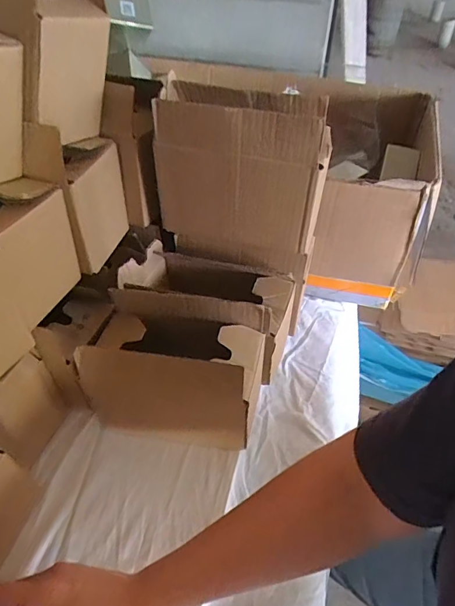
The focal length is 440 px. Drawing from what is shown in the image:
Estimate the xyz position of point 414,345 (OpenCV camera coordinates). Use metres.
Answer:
(0.383, 0.088, 0.903)

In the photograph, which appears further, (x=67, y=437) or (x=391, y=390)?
(x=391, y=390)

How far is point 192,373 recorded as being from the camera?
1.380ft

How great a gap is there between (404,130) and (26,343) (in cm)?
79.2

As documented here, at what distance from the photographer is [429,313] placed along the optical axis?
35.08 inches

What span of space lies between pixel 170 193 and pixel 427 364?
2.147 feet

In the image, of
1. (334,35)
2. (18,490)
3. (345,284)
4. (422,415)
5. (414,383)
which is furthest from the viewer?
(334,35)

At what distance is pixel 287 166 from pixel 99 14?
220mm

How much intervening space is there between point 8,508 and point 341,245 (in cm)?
51.0

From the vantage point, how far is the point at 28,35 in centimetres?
34.8

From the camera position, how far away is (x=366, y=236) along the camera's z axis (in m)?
0.609

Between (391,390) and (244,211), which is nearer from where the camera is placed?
(244,211)

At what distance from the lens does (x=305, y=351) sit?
628 millimetres

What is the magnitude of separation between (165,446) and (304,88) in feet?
2.277

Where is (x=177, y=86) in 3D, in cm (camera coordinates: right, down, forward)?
(-5.3, -23.3, 47.3)

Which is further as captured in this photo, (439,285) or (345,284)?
(439,285)

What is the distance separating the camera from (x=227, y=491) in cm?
49.6

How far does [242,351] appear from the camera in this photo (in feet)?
1.528

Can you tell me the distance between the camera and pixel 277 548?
33.7cm

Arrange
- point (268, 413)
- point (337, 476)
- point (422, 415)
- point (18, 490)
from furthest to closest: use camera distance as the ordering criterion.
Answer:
point (268, 413)
point (18, 490)
point (337, 476)
point (422, 415)

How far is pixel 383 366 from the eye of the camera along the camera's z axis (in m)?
0.936

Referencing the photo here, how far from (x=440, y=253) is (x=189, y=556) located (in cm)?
178.5

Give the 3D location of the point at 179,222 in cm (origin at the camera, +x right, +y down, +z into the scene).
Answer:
(-5.8, -9.7, 53.2)
